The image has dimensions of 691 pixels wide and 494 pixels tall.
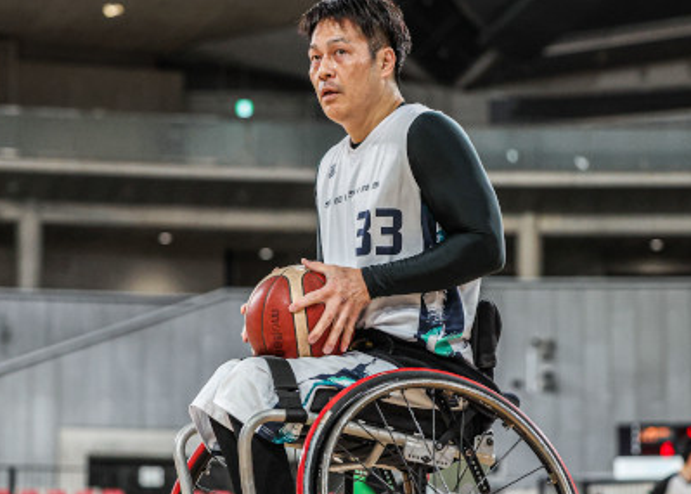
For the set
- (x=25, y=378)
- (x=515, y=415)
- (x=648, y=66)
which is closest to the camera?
(x=515, y=415)

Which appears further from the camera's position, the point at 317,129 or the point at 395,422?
the point at 317,129

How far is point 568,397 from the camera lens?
2496cm

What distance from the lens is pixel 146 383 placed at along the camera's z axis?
2406 cm

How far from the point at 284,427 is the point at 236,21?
27.5 metres

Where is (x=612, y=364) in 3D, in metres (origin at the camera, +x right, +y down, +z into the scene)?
(4.35, 1.92, 25.26)

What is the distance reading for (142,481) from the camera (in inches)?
849

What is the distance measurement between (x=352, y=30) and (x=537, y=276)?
25329 mm

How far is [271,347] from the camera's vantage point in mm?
3192

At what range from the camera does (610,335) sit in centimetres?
2539

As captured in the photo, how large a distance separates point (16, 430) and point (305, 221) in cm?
771

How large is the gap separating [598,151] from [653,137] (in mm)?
999

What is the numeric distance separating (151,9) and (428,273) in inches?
1065

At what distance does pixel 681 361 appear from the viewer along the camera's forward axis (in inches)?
996

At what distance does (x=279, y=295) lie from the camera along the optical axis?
3180mm

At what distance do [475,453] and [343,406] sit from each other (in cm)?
40

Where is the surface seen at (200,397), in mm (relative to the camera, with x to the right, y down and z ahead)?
(-293, 303, 3114)

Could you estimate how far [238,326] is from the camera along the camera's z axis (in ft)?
78.9

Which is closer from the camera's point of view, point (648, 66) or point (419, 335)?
point (419, 335)

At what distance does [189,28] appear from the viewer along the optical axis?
30.7m

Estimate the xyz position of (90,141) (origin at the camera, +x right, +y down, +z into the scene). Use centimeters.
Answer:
(-443, -184, 2704)

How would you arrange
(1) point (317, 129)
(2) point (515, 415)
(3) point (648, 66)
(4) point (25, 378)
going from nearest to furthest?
1. (2) point (515, 415)
2. (4) point (25, 378)
3. (1) point (317, 129)
4. (3) point (648, 66)

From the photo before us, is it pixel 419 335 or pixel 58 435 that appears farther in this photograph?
pixel 58 435
